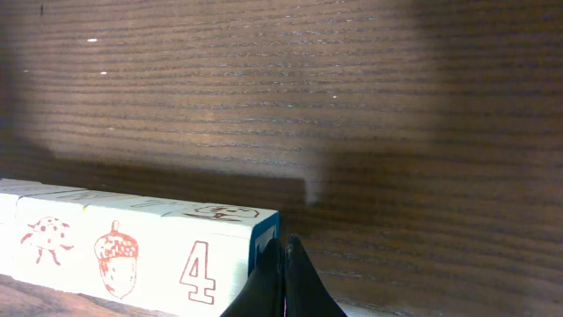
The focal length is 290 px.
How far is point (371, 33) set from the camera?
0.329 feet

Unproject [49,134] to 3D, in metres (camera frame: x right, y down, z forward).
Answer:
(-0.113, -0.011, 0.140)

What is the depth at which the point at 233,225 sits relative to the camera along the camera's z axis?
0.08 meters

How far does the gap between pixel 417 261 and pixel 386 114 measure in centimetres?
5.0

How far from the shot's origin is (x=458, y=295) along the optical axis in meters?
0.09

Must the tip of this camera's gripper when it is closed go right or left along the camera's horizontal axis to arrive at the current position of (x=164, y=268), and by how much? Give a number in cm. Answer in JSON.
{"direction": "left", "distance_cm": 3.3}

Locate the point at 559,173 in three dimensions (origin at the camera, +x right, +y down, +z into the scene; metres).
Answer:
(0.084, 0.005, 0.085)

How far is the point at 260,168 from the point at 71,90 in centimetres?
10.4

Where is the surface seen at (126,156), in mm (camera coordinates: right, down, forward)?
(-68, 0, 127)

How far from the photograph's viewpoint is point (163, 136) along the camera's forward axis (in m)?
0.12

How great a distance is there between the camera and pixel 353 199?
0.330ft

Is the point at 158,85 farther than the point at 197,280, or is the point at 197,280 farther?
the point at 158,85

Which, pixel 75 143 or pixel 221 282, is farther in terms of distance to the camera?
pixel 75 143

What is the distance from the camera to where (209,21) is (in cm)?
11.8

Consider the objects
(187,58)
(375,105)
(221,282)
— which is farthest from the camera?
(187,58)

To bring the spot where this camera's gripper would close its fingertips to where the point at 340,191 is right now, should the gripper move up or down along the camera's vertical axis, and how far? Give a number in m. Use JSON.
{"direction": "up", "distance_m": 0.023}

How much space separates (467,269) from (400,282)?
0.83 inches

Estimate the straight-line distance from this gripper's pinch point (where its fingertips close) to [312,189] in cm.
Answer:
2.8

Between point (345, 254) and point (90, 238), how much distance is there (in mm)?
85

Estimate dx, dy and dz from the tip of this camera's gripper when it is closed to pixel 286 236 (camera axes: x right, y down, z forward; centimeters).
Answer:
(0.3, -0.5, 1.2)

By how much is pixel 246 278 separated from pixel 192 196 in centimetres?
5.1

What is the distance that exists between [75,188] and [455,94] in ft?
0.51

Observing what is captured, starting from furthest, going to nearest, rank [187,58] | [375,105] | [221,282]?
[187,58] > [375,105] > [221,282]

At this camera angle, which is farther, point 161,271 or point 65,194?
point 65,194

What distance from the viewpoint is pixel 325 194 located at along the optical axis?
103mm

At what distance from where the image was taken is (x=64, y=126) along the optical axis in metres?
0.14

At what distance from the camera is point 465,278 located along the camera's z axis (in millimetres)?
91
